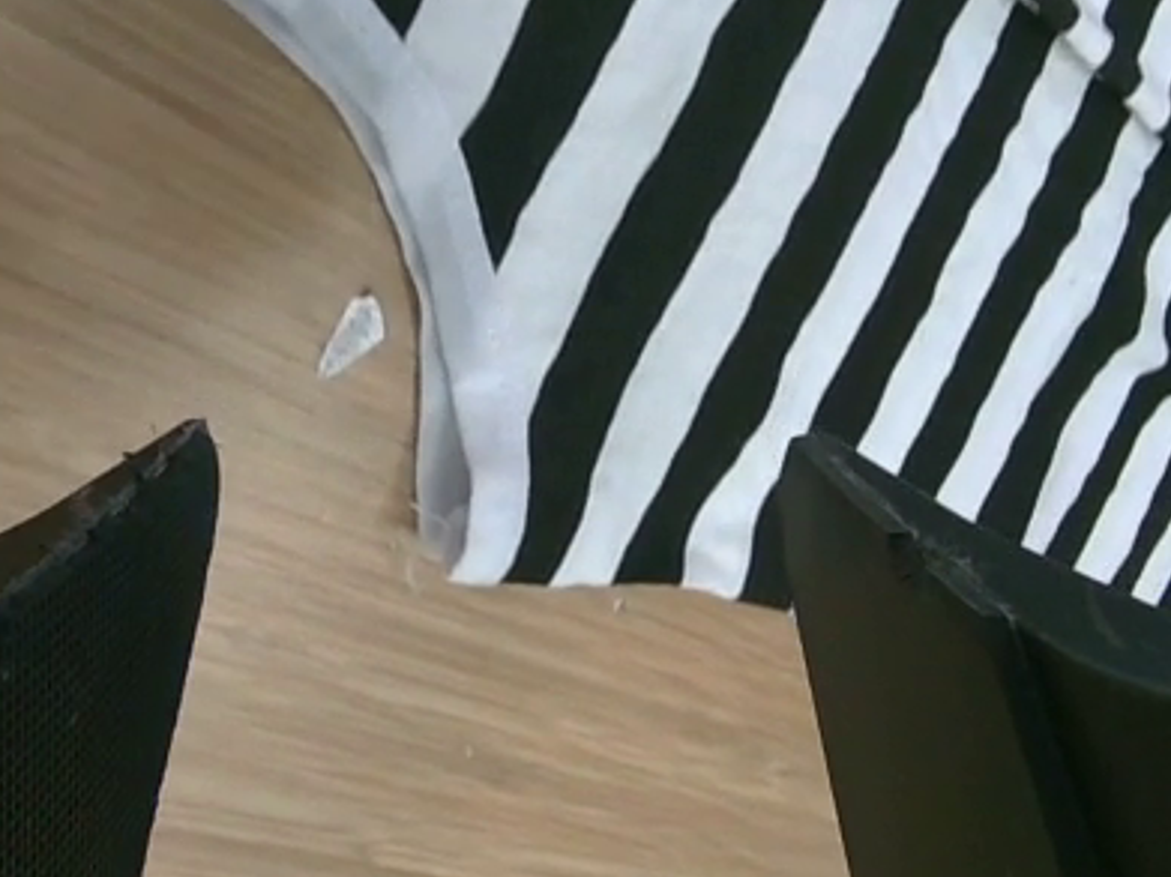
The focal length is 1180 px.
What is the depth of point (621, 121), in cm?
22.2
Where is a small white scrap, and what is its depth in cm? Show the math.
Location: (360, 333)
Edge pixels: (337, 375), (377, 301)
Span in the image = sqrt((377 - 337)^2 + (375 - 301)^2) = 84 px
Physical span ≈ 1.5 cm
Depth = focal length * physical span / span in the image = 1180 * 1.5 / 84 = 21.1 cm
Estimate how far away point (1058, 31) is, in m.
0.275
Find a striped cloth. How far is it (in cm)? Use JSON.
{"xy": [905, 22], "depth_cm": 25.0}
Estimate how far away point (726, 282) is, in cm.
24.4
